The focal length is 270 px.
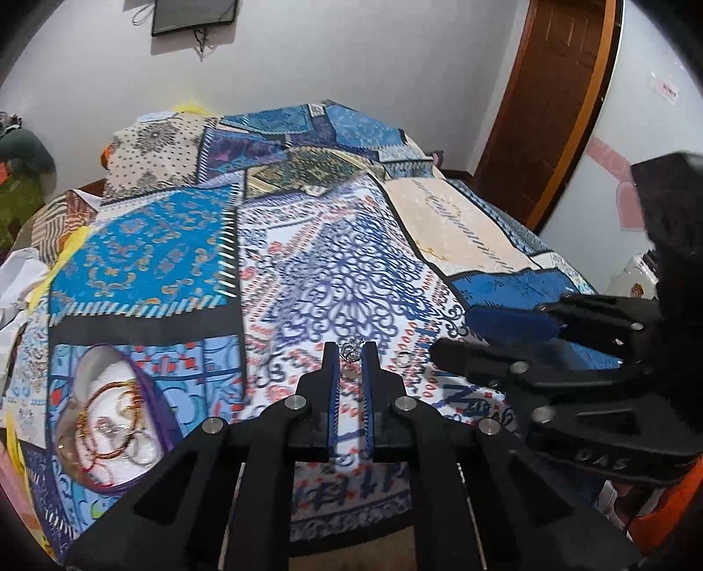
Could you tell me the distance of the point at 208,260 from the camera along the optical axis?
0.22m

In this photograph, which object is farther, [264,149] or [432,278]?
[264,149]

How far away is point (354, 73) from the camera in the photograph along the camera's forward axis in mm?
1141

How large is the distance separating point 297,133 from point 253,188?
13.75 inches

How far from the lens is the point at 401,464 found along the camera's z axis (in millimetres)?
100

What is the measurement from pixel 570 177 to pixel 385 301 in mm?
1241

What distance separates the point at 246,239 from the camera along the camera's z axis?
0.25 m

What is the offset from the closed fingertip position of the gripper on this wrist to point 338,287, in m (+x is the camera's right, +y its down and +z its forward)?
(-0.009, -0.032, 0.040)

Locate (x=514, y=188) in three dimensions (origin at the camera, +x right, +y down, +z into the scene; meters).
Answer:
(1.164, -0.682, 1.601)

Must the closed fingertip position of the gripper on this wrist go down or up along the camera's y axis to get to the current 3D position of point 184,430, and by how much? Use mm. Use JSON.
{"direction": "down", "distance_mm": 56}

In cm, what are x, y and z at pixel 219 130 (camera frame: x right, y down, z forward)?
(-30.3, -34.9, 49.2)

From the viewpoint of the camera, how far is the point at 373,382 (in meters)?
0.09

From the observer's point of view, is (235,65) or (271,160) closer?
(271,160)

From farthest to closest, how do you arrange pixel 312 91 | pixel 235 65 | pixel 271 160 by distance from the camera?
1. pixel 312 91
2. pixel 235 65
3. pixel 271 160

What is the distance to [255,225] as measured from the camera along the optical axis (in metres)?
0.26

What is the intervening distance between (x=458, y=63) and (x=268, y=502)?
204.1cm

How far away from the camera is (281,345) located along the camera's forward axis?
0.14 meters

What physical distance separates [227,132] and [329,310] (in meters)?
0.56

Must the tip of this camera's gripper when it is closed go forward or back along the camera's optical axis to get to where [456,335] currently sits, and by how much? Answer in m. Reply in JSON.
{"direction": "forward", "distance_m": 0.031}

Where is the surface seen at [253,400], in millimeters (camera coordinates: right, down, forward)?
(-50, 59, 121)

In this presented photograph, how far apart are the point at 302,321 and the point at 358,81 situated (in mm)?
1538

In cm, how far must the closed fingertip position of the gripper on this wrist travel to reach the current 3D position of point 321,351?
2.0

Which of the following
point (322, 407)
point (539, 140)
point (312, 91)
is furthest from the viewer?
point (539, 140)

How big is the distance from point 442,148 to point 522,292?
1956 millimetres

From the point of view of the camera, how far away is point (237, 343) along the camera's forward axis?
177 mm

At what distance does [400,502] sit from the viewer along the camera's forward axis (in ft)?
0.27

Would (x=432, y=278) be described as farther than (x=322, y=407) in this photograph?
Yes
